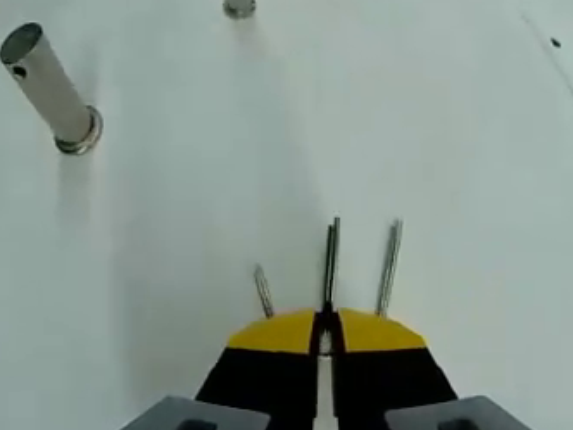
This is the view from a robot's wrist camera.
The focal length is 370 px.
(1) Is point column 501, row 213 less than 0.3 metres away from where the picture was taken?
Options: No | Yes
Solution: Yes
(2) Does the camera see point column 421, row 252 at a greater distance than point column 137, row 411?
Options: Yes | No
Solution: Yes
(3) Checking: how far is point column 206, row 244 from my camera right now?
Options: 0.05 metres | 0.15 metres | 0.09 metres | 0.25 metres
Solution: 0.15 metres
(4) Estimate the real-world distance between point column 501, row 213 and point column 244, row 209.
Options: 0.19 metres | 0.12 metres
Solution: 0.12 metres
